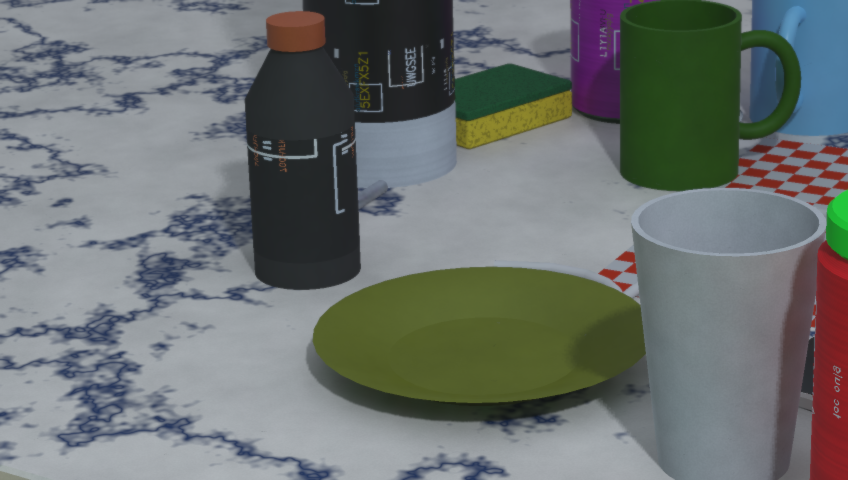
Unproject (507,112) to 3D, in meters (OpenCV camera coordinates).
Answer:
(0.051, -0.078, 1.411)

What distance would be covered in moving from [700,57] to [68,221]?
369 mm

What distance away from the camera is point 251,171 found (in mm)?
1191

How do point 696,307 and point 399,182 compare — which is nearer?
point 696,307

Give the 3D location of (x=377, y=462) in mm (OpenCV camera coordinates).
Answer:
(-20, 98, 1008)

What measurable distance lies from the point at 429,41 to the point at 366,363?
0.971ft

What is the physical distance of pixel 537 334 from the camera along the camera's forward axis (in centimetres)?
112.4

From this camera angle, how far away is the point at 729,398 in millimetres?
952

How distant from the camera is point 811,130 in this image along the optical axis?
1.404 metres

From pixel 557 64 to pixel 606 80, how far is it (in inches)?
5.47

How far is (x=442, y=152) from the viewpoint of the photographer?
1352 mm

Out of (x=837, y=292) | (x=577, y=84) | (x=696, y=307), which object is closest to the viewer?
(x=837, y=292)

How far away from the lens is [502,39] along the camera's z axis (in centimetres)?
162.3

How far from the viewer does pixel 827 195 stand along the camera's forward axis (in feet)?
4.284

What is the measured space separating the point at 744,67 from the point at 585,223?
12.35 inches

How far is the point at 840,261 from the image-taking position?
87.4 centimetres

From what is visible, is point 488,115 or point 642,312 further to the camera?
point 488,115
